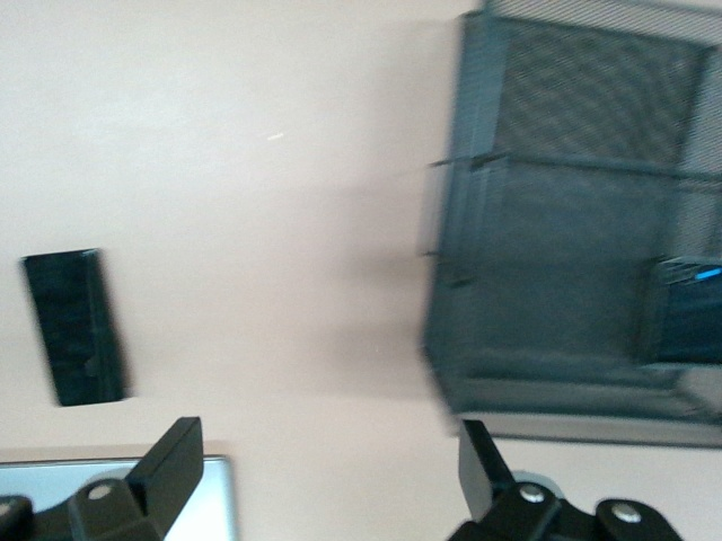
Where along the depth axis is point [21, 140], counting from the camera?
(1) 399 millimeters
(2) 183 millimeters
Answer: (1) 399 millimeters
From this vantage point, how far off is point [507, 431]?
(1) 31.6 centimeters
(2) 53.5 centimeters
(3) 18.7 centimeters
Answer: (1) 31.6 centimeters
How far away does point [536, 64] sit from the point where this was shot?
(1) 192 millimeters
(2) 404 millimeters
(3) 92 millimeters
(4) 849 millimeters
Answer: (2) 404 millimeters
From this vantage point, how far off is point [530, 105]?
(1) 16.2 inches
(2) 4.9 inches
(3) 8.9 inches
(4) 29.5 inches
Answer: (1) 16.2 inches
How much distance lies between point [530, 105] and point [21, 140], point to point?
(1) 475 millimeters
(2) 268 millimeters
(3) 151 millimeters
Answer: (1) 475 millimeters
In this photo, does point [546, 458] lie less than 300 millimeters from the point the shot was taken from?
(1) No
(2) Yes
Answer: (1) No
